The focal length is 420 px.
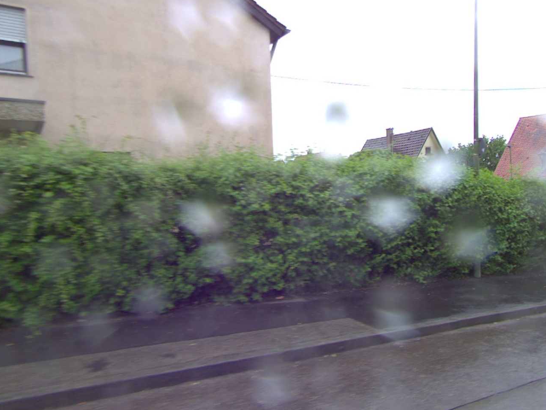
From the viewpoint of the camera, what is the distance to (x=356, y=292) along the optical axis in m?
7.45

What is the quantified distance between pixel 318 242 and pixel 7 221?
429 cm

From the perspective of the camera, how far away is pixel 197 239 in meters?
6.06

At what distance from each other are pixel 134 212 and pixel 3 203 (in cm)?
139

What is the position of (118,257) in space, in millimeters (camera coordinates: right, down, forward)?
(-1945, 643, 5247)

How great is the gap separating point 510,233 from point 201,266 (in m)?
7.49

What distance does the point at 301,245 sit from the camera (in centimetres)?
657

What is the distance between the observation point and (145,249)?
5.45m

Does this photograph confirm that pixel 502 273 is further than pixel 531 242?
No

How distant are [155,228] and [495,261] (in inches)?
321

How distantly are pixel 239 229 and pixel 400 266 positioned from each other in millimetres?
3818

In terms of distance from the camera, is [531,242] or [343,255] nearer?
[343,255]

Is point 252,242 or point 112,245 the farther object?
point 252,242

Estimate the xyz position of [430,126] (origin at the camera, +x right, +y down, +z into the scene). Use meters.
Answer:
(16.20, -7.67, 43.56)

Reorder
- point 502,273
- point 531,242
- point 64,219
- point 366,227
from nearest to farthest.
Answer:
point 64,219
point 366,227
point 502,273
point 531,242

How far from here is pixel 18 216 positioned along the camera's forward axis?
15.4 feet

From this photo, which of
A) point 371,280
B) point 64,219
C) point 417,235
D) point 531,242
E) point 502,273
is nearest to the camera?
point 64,219

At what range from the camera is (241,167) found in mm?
6172

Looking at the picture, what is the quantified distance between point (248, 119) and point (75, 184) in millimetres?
6701

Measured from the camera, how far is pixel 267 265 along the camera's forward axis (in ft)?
20.5

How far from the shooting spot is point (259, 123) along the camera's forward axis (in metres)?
11.3

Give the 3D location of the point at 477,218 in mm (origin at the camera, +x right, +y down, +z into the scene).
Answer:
(4229, 273, 8759)

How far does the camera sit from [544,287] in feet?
35.1
